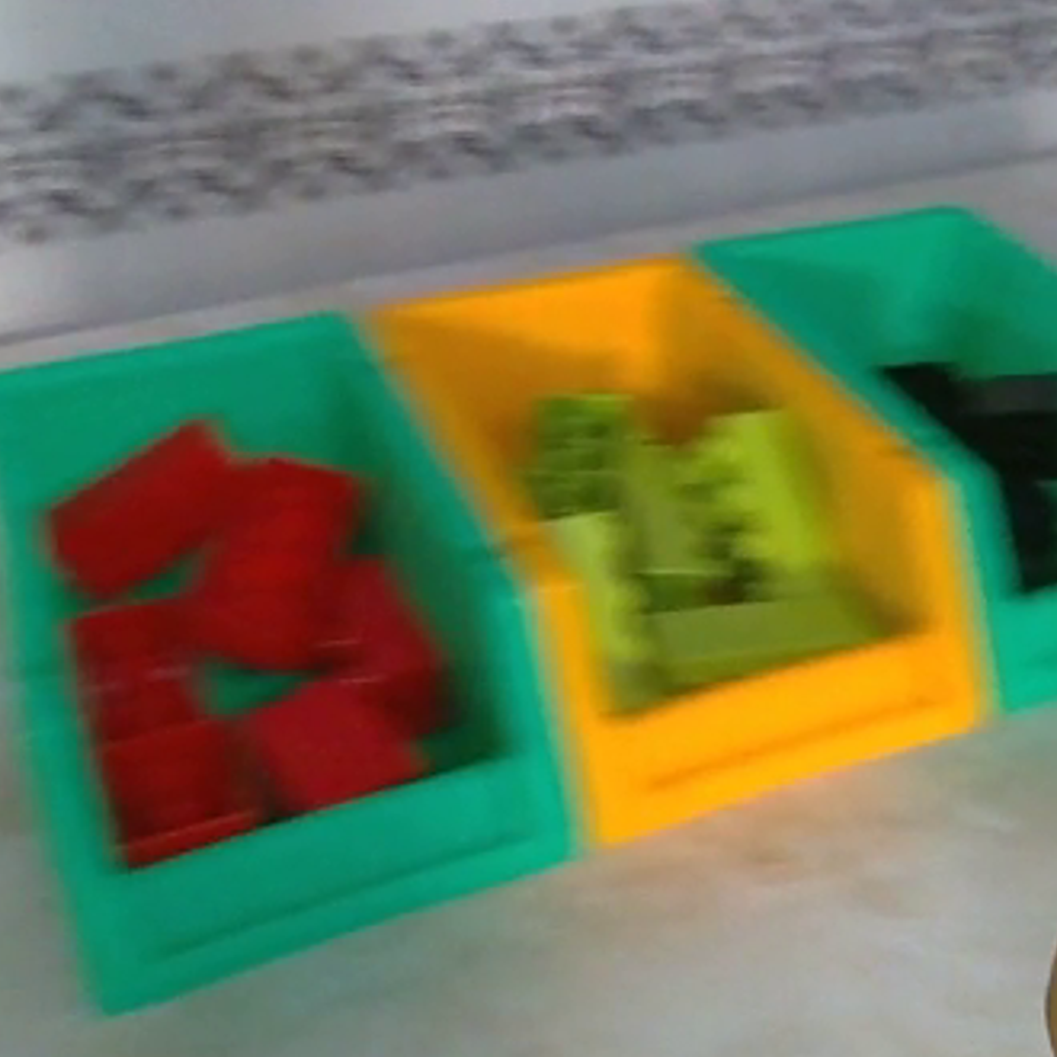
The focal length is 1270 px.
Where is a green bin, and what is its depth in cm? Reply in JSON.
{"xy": [289, 389], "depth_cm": 40.0}
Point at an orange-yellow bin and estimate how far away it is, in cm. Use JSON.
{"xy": [651, 331], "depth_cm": 44.2}
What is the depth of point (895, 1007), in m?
0.307
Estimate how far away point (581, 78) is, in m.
0.573
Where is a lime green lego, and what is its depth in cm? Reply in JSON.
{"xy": [587, 539], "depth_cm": 33.6}
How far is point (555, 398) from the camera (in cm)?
41.5
